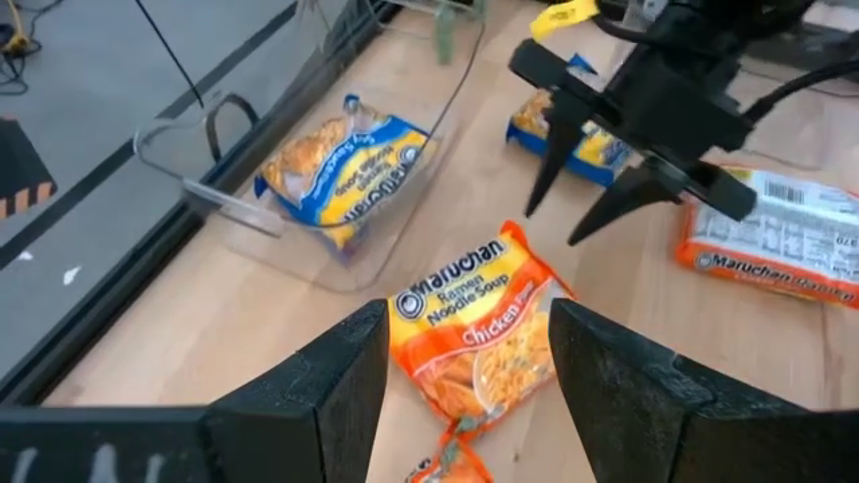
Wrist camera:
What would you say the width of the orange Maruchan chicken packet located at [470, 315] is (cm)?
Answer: 12.4 cm, roughly.
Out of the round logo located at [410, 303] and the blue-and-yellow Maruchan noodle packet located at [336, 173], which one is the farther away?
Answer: The blue-and-yellow Maruchan noodle packet, by depth.
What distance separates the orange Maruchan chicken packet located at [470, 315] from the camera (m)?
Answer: The orange Maruchan chicken packet located at [470, 315] sits about 0.291 m away.
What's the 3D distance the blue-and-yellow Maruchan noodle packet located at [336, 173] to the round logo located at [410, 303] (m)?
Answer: Roughly 0.129 m.
